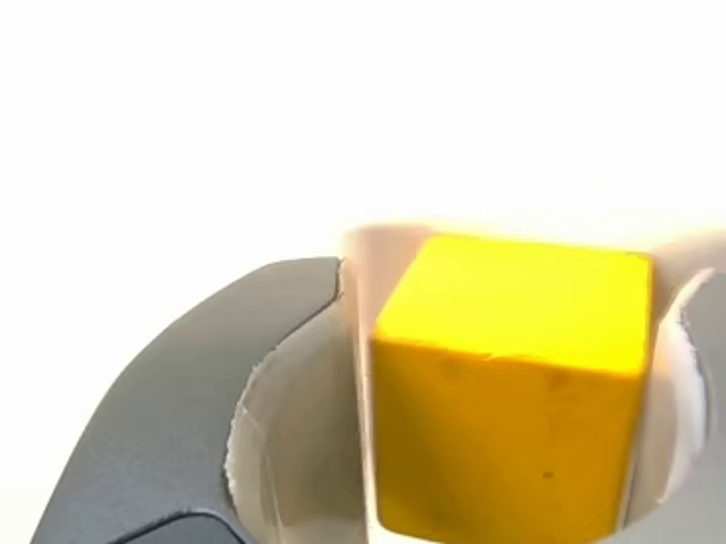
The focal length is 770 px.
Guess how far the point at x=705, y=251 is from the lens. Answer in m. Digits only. 0.132
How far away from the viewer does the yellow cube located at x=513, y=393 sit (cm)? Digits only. 11.1
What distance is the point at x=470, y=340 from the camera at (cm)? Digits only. 11.3
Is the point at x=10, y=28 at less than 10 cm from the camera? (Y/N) N
